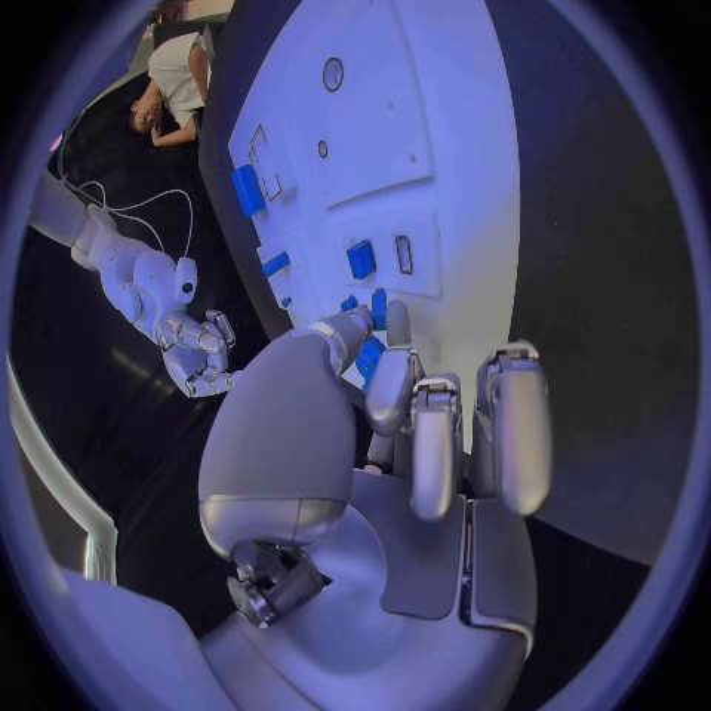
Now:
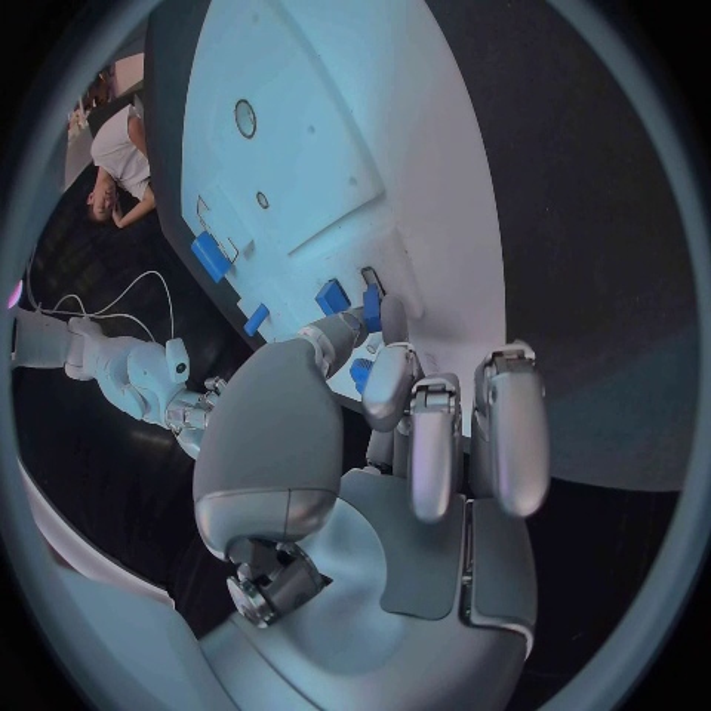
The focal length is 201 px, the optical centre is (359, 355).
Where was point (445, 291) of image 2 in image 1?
[464, 279]
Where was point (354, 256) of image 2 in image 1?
[393, 224]
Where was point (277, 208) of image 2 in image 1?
[334, 160]
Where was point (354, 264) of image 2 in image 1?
[391, 231]
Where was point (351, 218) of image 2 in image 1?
[399, 191]
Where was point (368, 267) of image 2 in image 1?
[403, 236]
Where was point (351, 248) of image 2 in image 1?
[393, 215]
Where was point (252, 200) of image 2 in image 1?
[312, 147]
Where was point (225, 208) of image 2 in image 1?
[281, 147]
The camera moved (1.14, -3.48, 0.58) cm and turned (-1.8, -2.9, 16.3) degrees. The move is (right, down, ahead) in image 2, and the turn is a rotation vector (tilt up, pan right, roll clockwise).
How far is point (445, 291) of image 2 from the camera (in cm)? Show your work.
In image 1: (464, 279)
Lens distortion: too large to triangulate
Depth ≈ 11.7 cm
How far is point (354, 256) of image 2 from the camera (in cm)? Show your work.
In image 1: (393, 224)
Lens distortion: too large to triangulate
Depth ≈ 12.6 cm
